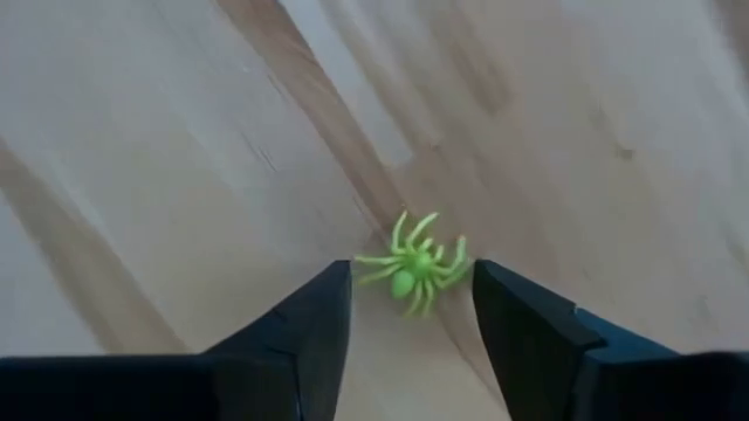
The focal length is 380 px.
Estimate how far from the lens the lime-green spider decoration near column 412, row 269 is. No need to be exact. Approximately 113 mm.
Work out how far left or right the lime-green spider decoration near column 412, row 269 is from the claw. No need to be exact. Left: 1 mm.
